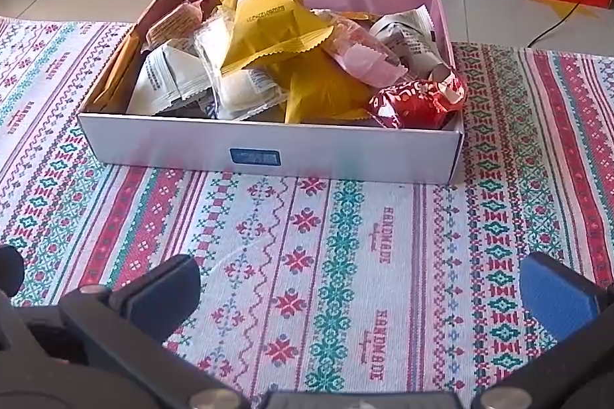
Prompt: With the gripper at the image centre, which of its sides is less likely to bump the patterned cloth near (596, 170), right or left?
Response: Left.

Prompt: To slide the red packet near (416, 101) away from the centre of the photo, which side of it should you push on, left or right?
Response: Left.

